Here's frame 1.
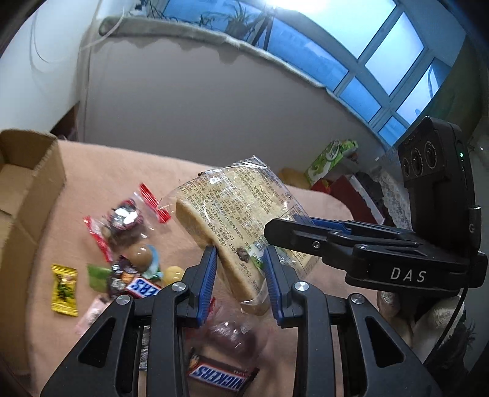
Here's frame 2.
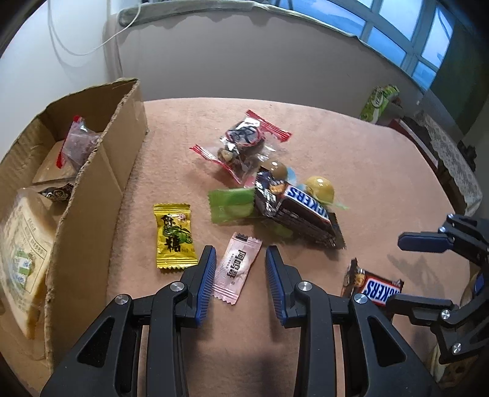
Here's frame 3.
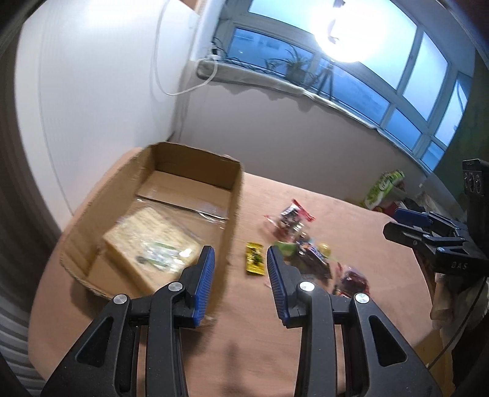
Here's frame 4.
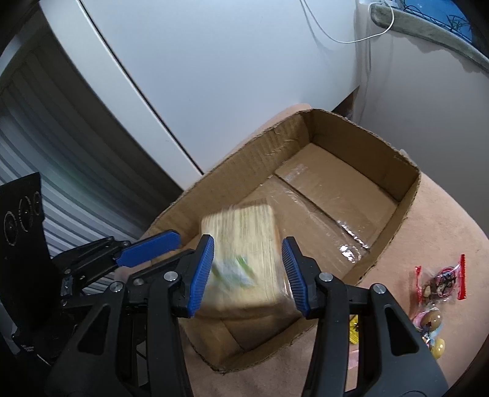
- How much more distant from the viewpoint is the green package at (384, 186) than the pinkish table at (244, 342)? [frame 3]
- 26.1 inches
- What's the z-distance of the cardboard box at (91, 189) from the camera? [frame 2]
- 3.2 inches
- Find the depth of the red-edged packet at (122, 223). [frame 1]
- 6.2 inches
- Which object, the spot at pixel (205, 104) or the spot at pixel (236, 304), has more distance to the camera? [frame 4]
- the spot at pixel (205, 104)
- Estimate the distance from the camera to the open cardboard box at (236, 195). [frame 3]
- 10.6 inches
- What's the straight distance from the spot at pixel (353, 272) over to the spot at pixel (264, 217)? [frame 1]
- 3.2 inches
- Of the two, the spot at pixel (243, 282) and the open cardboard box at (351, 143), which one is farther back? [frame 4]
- the open cardboard box at (351, 143)
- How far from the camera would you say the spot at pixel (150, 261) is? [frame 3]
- 6.7 inches
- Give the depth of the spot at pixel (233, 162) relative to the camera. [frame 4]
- 8.3 inches
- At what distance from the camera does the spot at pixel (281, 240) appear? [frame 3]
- 11.9 inches
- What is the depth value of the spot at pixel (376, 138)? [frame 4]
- 6.3 inches
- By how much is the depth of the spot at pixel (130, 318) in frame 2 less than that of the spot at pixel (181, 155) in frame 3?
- 10.0 inches
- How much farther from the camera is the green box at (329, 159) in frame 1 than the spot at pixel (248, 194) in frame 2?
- 27.7 inches
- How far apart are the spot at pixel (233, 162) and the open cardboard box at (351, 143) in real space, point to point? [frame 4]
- 5.7 inches
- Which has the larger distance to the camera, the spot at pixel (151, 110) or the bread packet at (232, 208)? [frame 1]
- the spot at pixel (151, 110)
